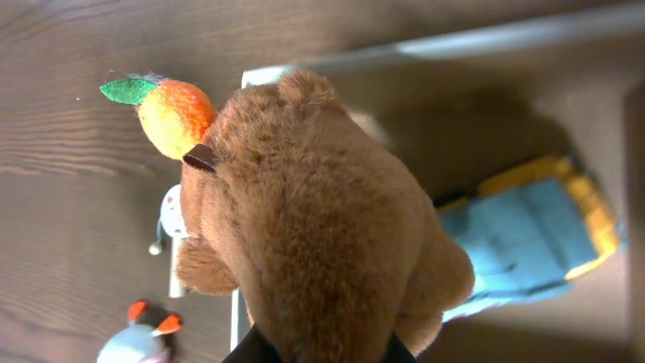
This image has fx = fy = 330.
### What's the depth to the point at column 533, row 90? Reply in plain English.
The point at column 533, row 90 is at a depth of 0.197 meters.

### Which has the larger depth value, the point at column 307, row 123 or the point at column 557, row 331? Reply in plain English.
Comparing the point at column 557, row 331 and the point at column 307, row 123, the more distant object is the point at column 557, row 331.

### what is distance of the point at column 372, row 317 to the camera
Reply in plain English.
In this image, the depth of the point at column 372, row 317 is roughly 0.067 meters.

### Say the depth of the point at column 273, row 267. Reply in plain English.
The point at column 273, row 267 is at a depth of 0.073 meters.

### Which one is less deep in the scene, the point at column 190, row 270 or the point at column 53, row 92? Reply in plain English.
From the camera's viewpoint, the closer of the point at column 190, row 270 and the point at column 53, row 92 is the point at column 190, row 270.

